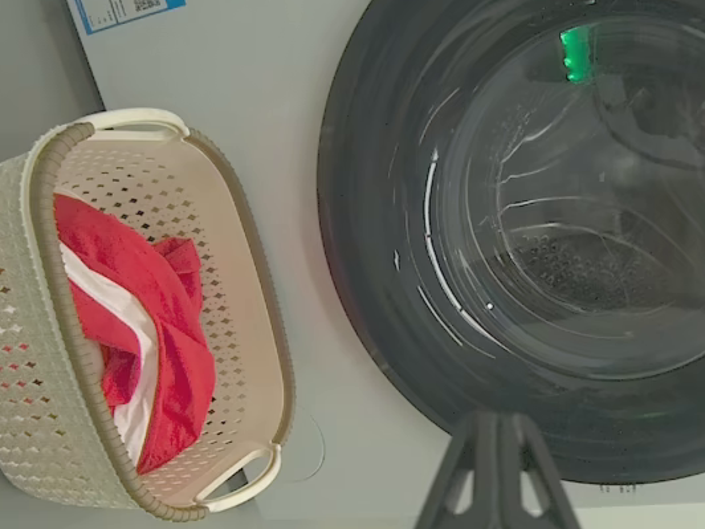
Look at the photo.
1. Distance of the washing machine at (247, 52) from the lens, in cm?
54.8 cm
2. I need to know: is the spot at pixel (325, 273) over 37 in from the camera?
No
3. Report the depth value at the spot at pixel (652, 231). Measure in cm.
49.0 cm
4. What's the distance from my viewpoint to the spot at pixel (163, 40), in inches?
22.4 in
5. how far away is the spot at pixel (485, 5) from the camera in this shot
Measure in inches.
18.4 in
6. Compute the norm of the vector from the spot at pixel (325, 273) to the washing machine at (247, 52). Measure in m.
0.185 m
